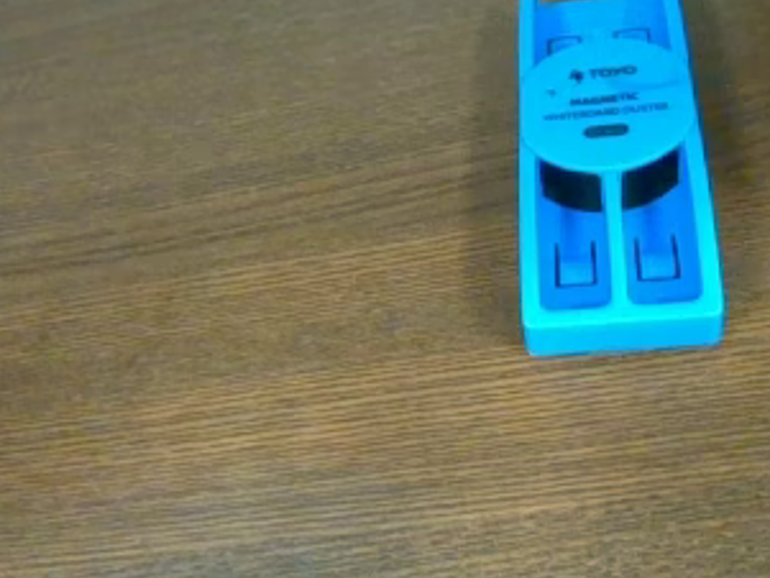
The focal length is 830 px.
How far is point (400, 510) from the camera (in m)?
0.218
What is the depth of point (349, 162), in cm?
28.4
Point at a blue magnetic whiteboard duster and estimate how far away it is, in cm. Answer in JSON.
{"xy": [620, 244], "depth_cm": 22.3}
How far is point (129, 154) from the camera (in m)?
0.305
